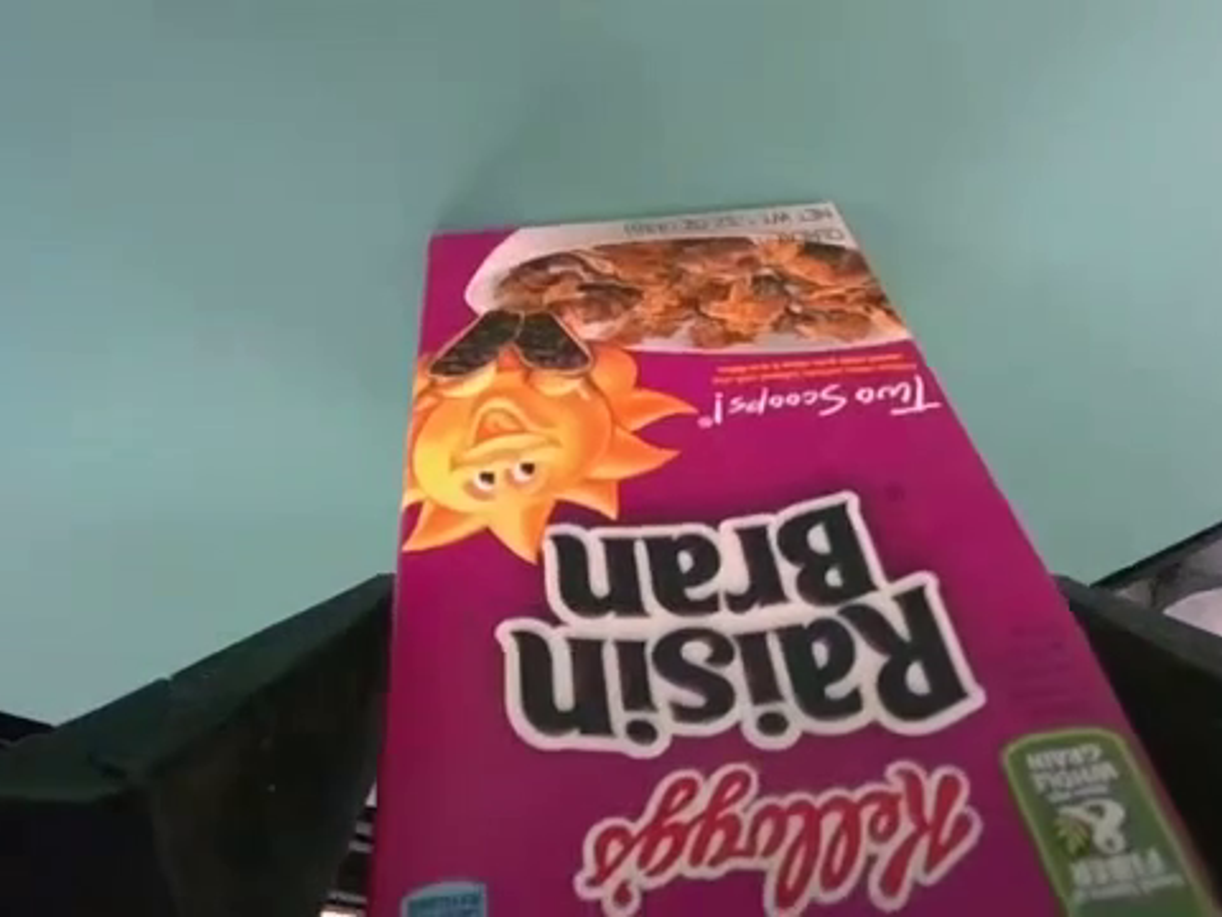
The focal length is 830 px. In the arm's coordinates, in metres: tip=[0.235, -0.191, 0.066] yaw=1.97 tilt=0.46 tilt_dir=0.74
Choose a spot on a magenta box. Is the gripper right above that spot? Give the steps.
Magenta box: pixel (747, 635)
Going straight down, the gripper lands at: (642, 318)
Offset right in the picture ≈ -0.003 m
Offset up in the picture ≈ 0.023 m, ignoring height (the point only appears below the landing spot because of the viewpoint)
Picture right, in the arm's axes = (cos(yaw), sin(yaw)) = (cos(1.97), sin(1.97)) = (-0.389, 0.921)
Picture up, in the arm's axes = (-sin(yaw), cos(yaw)) = (-0.921, -0.389)
Move = offset right × picture right + offset up × picture up = -0.003 × (-0.389, 0.921) + 0.023 × (-0.921, -0.389) = (-0.020, -0.012) m
Target = tip + move = (0.235, -0.191) + (-0.020, -0.012) = (0.215, -0.203) m
Length of the move = √((-0.020)² + (-0.012)²) = 0.023 m
Lined up (within 0.02 m)? 0.023 ≥ 0.02, so no
